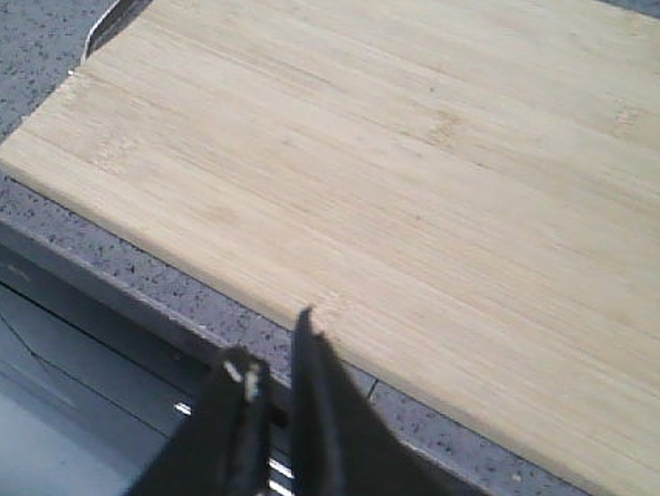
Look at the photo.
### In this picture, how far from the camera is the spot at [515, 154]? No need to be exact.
14 inches

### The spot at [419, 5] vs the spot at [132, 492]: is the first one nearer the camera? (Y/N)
N

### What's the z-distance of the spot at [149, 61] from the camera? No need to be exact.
15 inches

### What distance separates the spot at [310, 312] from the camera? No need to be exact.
12 inches

